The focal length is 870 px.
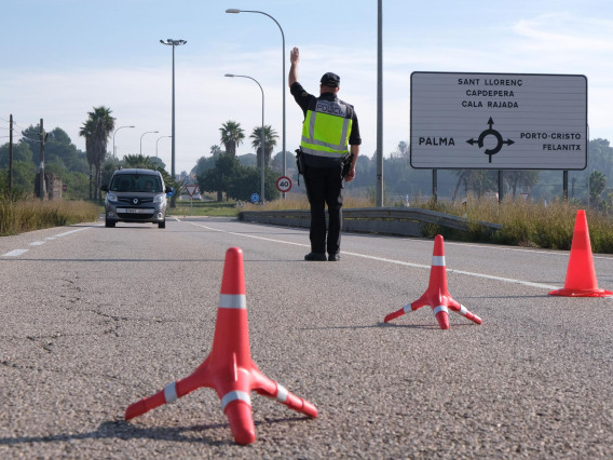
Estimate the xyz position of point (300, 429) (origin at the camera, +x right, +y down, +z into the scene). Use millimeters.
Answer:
(-21, 694, 3032)

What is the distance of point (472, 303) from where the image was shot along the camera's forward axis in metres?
6.47

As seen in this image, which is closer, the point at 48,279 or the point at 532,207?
the point at 48,279

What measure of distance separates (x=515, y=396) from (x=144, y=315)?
9.54 ft

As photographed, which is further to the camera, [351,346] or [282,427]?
[351,346]

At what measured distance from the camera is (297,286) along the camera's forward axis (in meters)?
7.61

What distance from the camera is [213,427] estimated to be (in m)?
3.04

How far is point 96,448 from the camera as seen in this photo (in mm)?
2795

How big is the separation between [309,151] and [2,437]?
24.4 ft

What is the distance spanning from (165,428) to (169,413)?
0.20 m

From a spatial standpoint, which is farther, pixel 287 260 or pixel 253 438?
pixel 287 260

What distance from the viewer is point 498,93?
28.5 m

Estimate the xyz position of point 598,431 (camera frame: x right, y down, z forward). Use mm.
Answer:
(1019, 703, 3020)

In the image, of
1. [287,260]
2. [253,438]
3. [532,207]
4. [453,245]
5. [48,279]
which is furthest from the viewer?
[532,207]

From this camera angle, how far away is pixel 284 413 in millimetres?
3248

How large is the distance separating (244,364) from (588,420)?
1273 millimetres

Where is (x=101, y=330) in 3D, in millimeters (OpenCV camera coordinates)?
(-1189, 587, 5079)

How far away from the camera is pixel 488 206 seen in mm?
20213

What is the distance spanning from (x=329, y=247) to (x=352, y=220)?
623 inches

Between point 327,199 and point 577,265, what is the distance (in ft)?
12.8

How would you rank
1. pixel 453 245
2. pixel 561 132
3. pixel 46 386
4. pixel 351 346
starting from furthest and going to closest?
pixel 561 132 → pixel 453 245 → pixel 351 346 → pixel 46 386

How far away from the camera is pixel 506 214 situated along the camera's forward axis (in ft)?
61.6

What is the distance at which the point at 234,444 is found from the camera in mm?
2852
